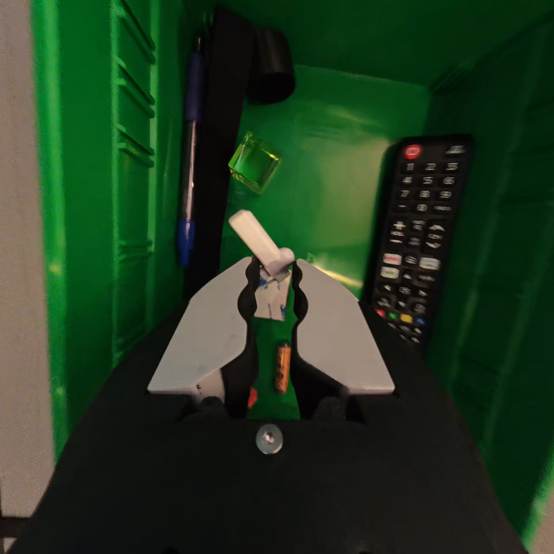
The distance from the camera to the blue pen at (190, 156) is 0.143 meters.
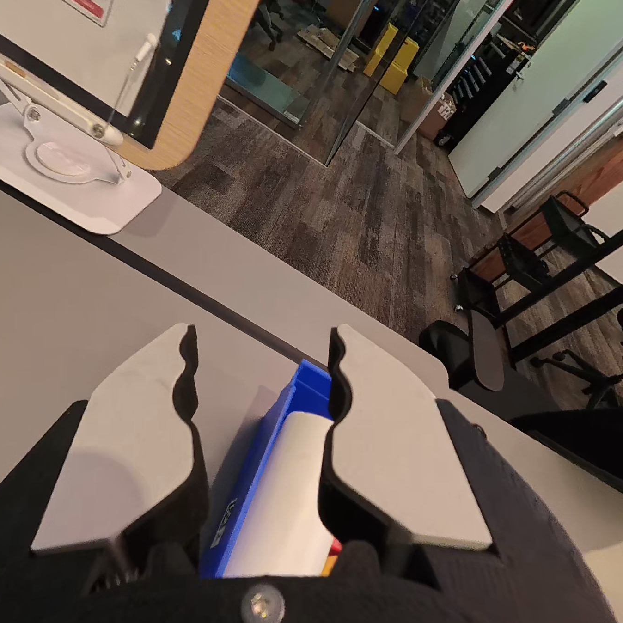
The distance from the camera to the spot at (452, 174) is 4.390 meters.
